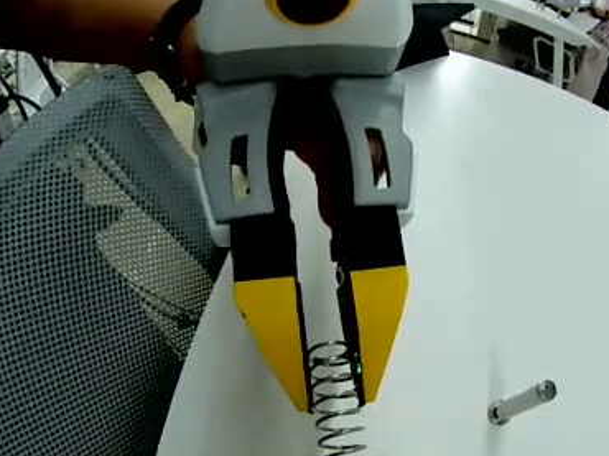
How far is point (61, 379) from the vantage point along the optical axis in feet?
0.501

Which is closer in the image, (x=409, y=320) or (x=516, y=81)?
(x=409, y=320)

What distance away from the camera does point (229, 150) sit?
124mm

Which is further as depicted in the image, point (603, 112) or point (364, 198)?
point (603, 112)

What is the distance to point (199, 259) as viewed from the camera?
263 millimetres

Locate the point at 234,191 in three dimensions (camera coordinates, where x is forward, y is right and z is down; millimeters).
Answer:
(124, -25, -14)

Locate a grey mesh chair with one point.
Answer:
(32, 354)

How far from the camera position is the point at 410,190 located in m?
0.122

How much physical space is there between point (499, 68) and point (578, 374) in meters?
0.574

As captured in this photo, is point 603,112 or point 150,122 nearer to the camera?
point 150,122

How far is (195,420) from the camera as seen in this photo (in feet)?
0.587

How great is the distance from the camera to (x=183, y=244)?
0.824 feet

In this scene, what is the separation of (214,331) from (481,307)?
18.7cm

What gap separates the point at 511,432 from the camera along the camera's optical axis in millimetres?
159

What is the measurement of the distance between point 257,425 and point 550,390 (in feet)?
0.532

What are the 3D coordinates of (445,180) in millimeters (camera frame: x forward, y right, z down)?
(308, 130, -49)

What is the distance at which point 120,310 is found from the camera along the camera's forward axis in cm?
19.9

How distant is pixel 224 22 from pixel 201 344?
0.614ft
